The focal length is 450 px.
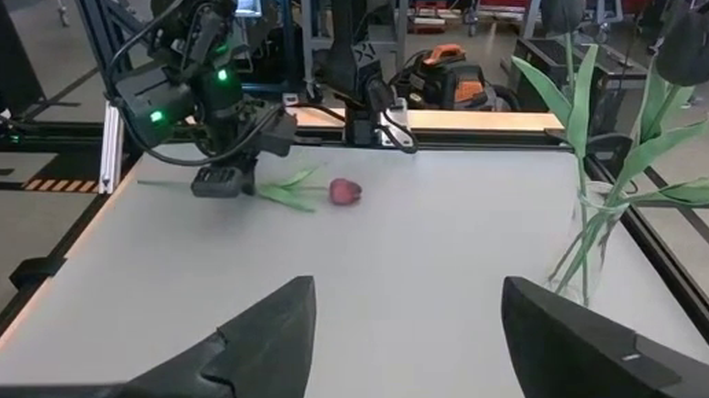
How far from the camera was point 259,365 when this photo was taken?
6.6 cm

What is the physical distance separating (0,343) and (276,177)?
365 mm

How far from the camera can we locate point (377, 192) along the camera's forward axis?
642mm

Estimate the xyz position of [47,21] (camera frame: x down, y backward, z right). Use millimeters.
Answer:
(-1437, -3712, -2484)

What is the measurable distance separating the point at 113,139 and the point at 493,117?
644mm

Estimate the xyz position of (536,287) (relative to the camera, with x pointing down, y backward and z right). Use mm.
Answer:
(20, -97, 41)

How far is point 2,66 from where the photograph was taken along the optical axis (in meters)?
2.463

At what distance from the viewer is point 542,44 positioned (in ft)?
7.625

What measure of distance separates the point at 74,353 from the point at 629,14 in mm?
4206

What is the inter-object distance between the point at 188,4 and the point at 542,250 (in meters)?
0.483

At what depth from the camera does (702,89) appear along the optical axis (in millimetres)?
3175

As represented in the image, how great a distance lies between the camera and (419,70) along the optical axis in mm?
1942

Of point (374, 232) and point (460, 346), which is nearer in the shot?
point (460, 346)

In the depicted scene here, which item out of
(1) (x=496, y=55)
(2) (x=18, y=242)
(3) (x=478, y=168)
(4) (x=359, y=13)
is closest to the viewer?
(4) (x=359, y=13)

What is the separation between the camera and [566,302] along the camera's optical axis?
3.46 inches

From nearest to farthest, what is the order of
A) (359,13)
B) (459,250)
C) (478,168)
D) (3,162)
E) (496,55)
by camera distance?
(459,250), (359,13), (478,168), (3,162), (496,55)

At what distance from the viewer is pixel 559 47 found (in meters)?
2.280

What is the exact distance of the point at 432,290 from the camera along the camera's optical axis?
0.493 meters

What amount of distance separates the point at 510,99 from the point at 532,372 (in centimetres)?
235.8

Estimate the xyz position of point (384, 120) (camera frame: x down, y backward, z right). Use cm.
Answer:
(-12.9, -73.6, 5.0)

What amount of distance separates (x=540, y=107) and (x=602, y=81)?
0.287 metres

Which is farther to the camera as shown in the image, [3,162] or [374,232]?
[3,162]
